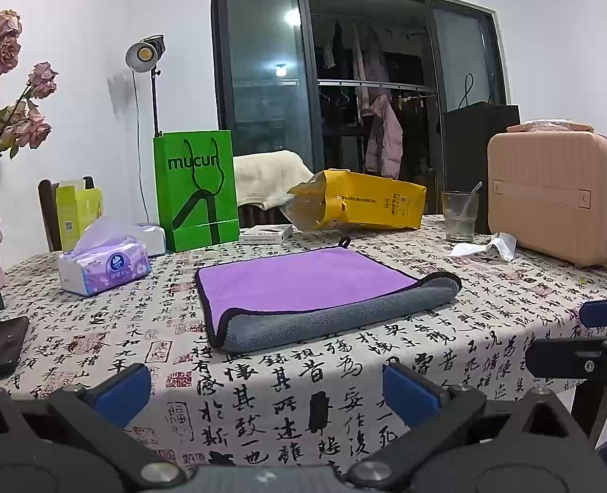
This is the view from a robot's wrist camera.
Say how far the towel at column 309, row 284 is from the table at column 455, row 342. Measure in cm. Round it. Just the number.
24

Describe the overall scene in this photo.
A table covered with a cloth printed with Chinese calligraphy holds a purple and grey towel, a tissue pack, a green bag, a yellow bag and a pink case. Behind it are white walls and a dark-framed sliding door, with clothes hanging beyond. Dark gripper parts with blue pads are visible along the bottom of the view.

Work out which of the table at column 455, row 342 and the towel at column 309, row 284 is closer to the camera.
table

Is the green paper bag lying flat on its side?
No, it is standing upright.

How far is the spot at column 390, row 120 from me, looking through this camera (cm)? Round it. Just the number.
304

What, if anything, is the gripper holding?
The gripper is not holding anything.

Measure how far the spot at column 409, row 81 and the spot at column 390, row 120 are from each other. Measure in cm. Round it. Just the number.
120

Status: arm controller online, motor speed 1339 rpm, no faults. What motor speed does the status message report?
The reported motor speed is 1339 rpm.

